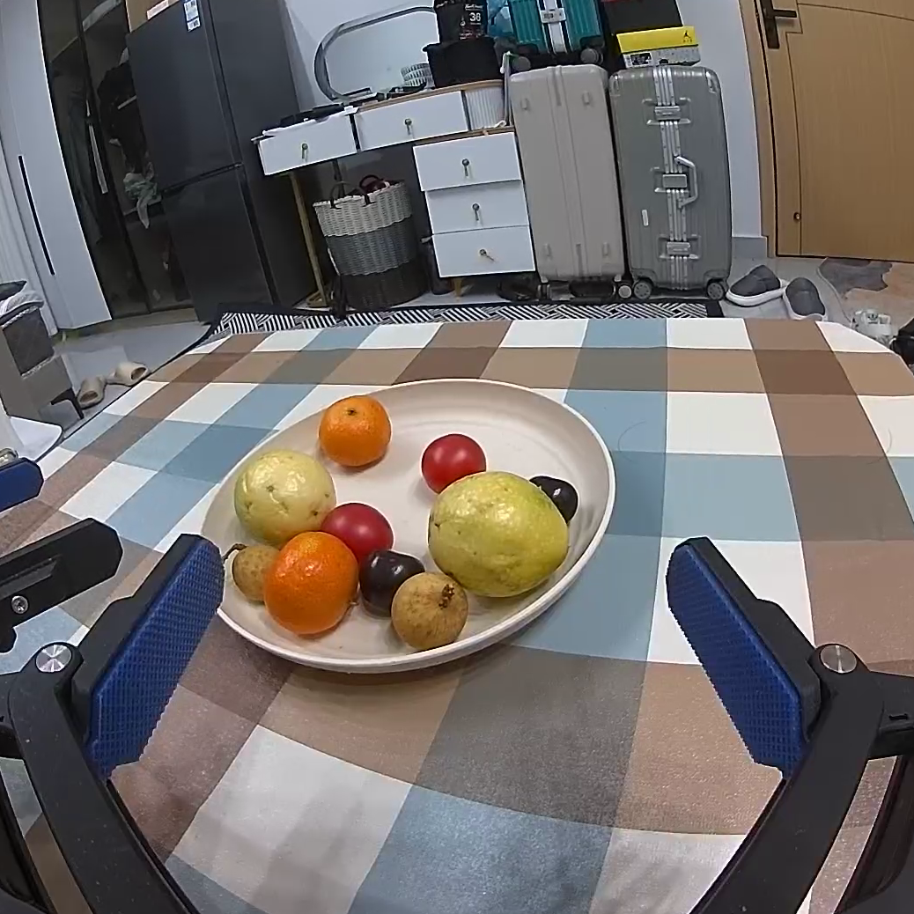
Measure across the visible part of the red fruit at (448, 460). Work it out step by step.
Actual size ≈ 3.1 cm
Opposite edges: (421, 473), (479, 446)
Apparent size = √((479 - 421)² + (473 - 446)²) = 64 px
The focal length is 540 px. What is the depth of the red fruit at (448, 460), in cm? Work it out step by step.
Distance from the camera = focal length × actual size / apparent size = 540 × 3.1 / 64 = 26.2 cm
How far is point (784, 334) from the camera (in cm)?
36.4
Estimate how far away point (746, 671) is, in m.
0.068
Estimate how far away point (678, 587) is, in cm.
9.8
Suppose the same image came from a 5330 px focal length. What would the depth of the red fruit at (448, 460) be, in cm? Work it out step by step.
Distance from the camera = focal length × actual size / apparent size = 5330 × 3.1 / 64 = 258.2 cm
